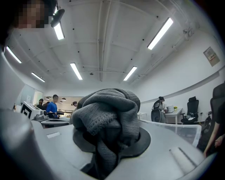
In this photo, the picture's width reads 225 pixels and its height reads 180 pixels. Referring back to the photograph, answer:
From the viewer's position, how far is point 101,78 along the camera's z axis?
12.010ft

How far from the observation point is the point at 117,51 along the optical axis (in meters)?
1.958

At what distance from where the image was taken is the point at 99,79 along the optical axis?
3.740 metres

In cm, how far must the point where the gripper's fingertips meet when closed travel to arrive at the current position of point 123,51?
258.2

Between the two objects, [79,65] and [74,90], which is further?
[74,90]

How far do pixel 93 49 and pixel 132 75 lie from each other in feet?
9.365

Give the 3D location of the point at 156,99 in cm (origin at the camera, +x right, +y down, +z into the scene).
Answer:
(238.9, 43.1, 234.6)

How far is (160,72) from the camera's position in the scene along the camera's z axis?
2050mm

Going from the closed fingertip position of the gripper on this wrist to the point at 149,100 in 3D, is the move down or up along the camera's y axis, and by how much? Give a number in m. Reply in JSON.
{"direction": "down", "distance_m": 0.522}

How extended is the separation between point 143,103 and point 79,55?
4659 mm

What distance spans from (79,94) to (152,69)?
15.790ft

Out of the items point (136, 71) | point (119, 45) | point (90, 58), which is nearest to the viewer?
point (119, 45)

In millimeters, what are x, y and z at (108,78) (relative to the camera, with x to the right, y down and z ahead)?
(-326, -925, 3892)

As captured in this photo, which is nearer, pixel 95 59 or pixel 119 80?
pixel 95 59

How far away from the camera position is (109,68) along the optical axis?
9.460 ft

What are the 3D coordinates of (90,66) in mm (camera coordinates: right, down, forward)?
(-1225, -1381, 2688)

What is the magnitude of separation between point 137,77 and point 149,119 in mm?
2882

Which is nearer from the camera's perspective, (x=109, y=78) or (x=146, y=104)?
(x=146, y=104)

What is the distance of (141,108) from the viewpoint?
137.40 inches

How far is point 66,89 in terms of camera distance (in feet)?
10.316

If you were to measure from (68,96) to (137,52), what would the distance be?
4737 millimetres

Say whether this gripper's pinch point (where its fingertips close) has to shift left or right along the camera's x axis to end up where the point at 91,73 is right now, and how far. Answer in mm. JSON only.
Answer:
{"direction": "left", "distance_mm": 929}

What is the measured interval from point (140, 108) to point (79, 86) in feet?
15.791

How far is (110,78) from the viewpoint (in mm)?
3902

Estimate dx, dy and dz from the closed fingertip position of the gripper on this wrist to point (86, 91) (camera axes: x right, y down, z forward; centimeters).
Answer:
(-180.0, -5.8, 339.7)

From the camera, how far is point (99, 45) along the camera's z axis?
5.333ft

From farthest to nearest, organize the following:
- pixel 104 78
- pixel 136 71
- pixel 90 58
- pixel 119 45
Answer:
pixel 104 78 > pixel 136 71 > pixel 90 58 > pixel 119 45
